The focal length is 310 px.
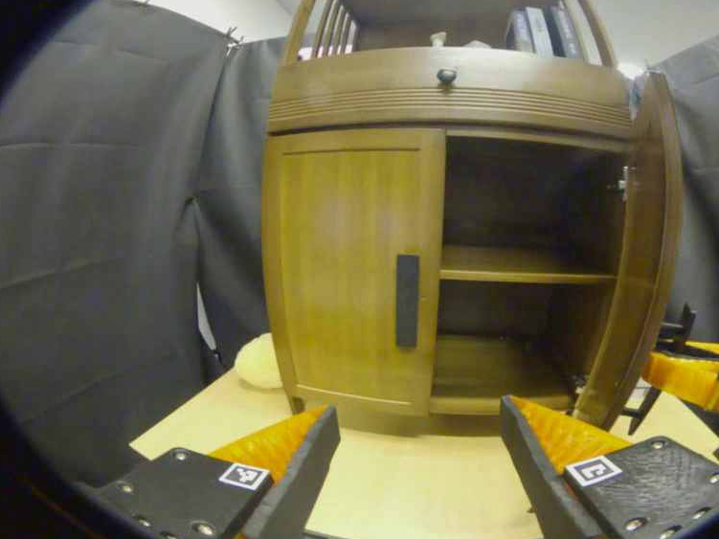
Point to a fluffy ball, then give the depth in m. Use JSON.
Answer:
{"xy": [258, 363], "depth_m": 0.692}

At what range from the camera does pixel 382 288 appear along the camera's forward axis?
1.486 ft

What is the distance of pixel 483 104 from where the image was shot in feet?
1.147

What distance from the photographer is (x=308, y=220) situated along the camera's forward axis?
0.460 m

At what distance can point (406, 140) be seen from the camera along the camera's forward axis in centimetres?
39.2

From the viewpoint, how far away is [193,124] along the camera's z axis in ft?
3.042

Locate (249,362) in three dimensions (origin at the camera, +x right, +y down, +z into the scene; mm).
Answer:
(-281, 259, 698)

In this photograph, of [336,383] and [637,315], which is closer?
[637,315]

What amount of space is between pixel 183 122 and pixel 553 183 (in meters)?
1.261

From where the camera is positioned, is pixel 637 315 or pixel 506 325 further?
pixel 506 325

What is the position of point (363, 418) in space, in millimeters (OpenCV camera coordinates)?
(-6, 378, 612)

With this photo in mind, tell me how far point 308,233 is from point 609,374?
526mm

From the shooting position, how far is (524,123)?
339 mm

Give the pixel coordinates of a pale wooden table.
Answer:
[396,489]

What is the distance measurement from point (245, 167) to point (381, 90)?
2.590 feet

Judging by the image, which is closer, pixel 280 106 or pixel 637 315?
pixel 637 315

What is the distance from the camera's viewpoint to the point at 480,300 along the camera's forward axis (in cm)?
78.4

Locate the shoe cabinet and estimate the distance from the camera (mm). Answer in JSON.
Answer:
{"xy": [352, 269], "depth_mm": 460}

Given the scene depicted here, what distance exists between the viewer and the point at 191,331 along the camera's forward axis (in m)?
1.037

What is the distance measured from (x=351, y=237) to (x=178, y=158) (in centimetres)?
89.9
